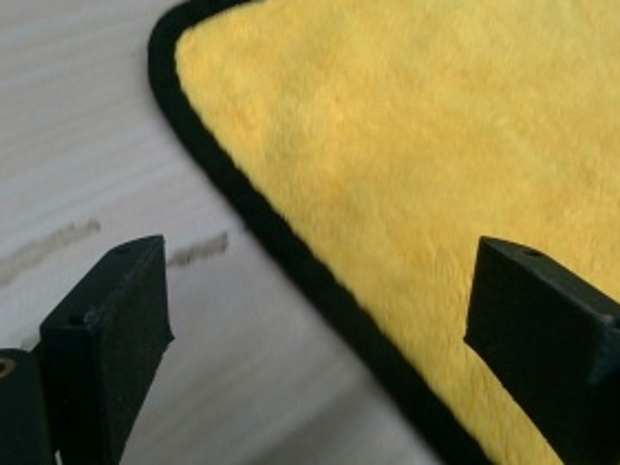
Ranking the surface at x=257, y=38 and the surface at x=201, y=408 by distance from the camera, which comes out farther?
the surface at x=257, y=38
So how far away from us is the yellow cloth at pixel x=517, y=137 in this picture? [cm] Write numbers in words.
eighteen centimetres
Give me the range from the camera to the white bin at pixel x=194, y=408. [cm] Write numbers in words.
not visible
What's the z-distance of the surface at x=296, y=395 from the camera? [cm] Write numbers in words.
twelve centimetres
